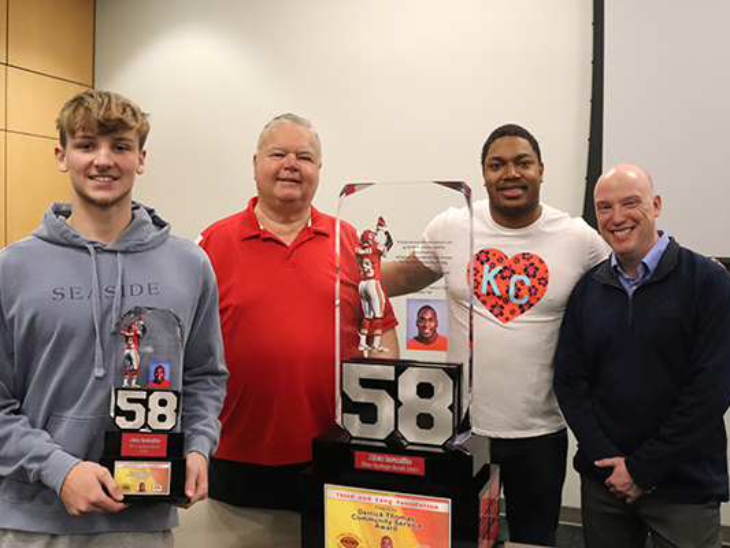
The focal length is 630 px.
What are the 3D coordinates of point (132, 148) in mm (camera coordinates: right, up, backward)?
(-491, 264, -1322)

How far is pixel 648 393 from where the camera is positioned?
1754 millimetres

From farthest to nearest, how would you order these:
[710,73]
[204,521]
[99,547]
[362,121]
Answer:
1. [362,121]
2. [710,73]
3. [204,521]
4. [99,547]

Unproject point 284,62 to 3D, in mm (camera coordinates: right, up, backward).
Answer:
(-490, 1284, -3802)

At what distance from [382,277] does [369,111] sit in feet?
7.95

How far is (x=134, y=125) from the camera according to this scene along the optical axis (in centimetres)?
131

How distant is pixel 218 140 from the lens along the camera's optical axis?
3980 mm

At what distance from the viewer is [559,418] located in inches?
77.8

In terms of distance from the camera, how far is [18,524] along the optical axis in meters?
1.19

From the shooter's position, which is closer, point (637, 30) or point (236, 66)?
point (637, 30)

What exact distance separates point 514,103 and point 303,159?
1.82m

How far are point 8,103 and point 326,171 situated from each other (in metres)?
1.95

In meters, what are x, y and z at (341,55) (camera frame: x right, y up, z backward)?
(-0.14, 1.28, -3.68)

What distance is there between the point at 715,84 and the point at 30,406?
3.07 metres

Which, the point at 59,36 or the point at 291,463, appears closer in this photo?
the point at 291,463

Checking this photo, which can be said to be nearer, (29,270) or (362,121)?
(29,270)

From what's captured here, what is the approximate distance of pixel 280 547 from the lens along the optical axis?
4.98 feet

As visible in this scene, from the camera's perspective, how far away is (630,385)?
1.77 meters

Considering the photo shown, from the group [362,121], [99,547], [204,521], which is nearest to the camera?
[99,547]

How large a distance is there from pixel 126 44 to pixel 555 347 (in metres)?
3.60

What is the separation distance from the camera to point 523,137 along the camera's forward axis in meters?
1.97

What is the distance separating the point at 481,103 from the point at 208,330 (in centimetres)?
246

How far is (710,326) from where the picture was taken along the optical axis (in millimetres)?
1708
